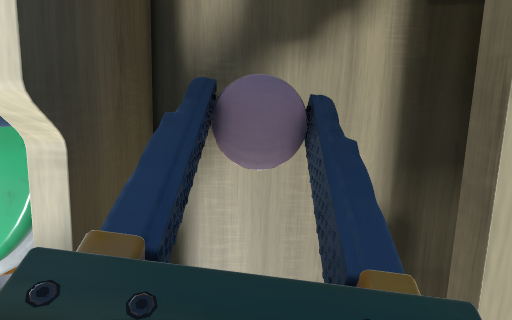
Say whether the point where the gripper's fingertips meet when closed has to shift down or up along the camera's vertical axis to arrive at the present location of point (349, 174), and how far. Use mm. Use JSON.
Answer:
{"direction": "down", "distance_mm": 31}

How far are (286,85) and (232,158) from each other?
0.038 meters

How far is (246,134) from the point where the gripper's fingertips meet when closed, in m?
0.024

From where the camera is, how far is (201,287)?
60mm

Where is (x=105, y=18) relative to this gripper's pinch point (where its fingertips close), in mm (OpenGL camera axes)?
(-76, 43, -9)

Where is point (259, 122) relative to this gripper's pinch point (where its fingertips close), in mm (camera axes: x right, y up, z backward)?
(-1, -11, 18)

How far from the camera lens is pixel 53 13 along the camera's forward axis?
0.128 metres

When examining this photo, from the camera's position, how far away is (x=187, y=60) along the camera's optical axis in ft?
0.863

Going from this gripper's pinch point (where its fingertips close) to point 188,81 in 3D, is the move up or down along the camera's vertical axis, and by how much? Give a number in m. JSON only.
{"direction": "up", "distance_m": 0.032}

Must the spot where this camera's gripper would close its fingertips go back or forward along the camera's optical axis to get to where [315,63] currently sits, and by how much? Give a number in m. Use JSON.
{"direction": "forward", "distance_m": 0.100}

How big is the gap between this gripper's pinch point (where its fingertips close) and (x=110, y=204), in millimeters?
96

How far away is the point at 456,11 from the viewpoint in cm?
26.2

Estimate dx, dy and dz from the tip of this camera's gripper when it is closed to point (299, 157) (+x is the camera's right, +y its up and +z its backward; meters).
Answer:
(0.032, -0.025, -0.112)

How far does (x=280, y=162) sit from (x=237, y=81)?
0.038m

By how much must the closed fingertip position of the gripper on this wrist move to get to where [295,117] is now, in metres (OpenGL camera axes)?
(0.014, -0.009, 0.017)

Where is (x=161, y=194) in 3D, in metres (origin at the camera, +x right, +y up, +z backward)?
(-0.024, -0.009, -0.092)

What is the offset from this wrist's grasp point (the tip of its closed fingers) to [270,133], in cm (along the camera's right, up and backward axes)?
(0.4, -1.6, 1.7)

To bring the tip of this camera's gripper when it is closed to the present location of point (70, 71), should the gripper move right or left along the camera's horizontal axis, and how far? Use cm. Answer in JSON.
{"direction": "left", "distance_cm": 7.6}

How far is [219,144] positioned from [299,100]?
0.038 m

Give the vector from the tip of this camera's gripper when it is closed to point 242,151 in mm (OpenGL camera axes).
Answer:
(-8, -23, 15)
